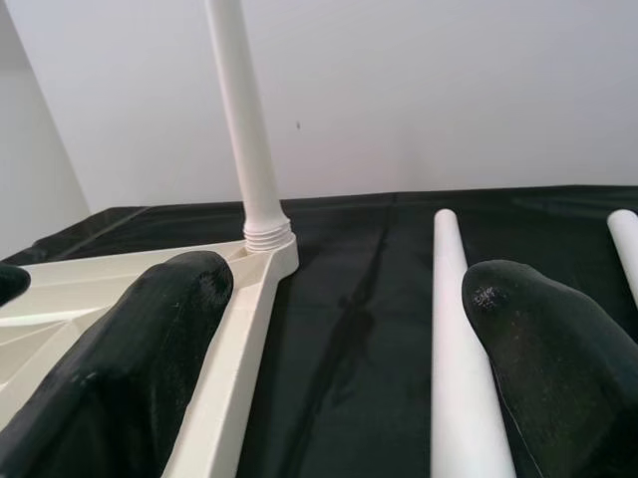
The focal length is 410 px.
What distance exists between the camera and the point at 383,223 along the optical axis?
54.6cm

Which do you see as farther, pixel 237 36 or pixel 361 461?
pixel 237 36

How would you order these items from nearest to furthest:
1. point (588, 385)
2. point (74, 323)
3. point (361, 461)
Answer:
point (588, 385) < point (361, 461) < point (74, 323)

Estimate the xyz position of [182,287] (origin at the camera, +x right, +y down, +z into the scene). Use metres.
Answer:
(-0.025, 0.010, 0.074)

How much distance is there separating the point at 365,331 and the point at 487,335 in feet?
0.808

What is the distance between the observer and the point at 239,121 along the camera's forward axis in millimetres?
361

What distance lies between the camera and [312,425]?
0.797 ft

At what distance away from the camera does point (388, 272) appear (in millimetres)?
421

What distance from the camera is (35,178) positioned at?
2.574 feet

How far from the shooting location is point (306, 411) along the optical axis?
254 millimetres

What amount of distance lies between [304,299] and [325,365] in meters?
0.105

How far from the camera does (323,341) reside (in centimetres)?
32.4

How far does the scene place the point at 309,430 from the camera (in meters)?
0.240

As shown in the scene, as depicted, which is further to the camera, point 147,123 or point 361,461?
point 147,123

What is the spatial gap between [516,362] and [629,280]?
0.321m

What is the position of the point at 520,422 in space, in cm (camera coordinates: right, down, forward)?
(3.9, 3.7, 7.8)

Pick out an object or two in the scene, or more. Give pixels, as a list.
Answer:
- single loose leg (454, 340)

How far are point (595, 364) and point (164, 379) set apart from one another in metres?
0.067
